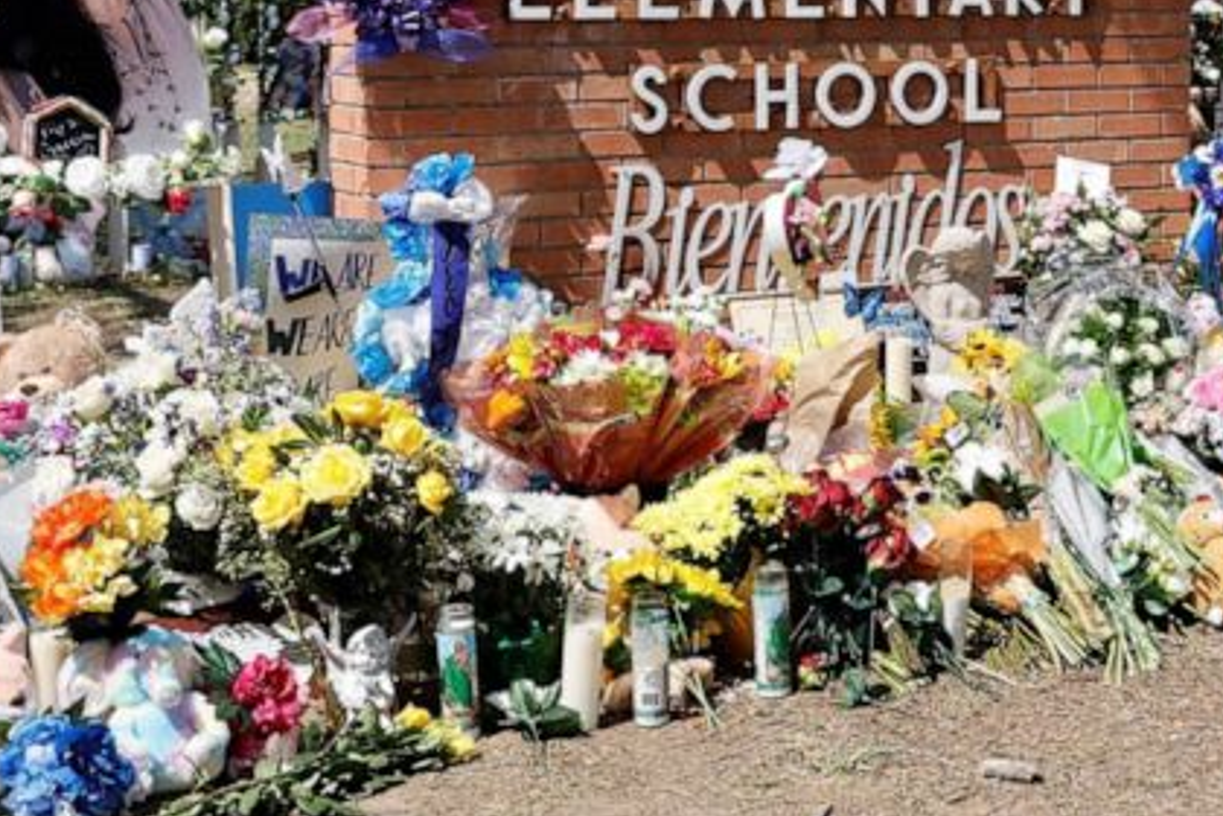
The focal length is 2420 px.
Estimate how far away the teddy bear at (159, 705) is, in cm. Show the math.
Edges: (128, 643), (198, 788)
Actual size ≈ 25.8 cm
Apparent size = √((198 - 128)² + (788 - 643)²) = 161 px
Distance from the camera = focal length × actual size / apparent size = 2420 × 25.8 / 161 = 387.8 cm
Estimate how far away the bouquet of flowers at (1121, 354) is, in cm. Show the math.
Edges: (1072, 307), (1175, 376)
Actual size ≈ 29.8 cm
Apparent size = √((1175 - 1072)² + (376 - 307)²) = 124 px
Distance from the camera = focal length × actual size / apparent size = 2420 × 29.8 / 124 = 581.6 cm
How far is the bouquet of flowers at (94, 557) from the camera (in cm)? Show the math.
Edges: (23, 556), (163, 556)
Actual size ≈ 22.9 cm
Apparent size = 163 - 23 = 140 px
Distance from the camera = focal length × actual size / apparent size = 2420 × 22.9 / 140 = 395.8 cm
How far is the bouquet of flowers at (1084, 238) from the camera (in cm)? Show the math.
Edges: (1023, 234), (1149, 234)
Actual size ≈ 35.3 cm
Apparent size = 1149 - 1023 = 126 px
Distance from the camera = focal length × actual size / apparent size = 2420 × 35.3 / 126 = 678.0 cm
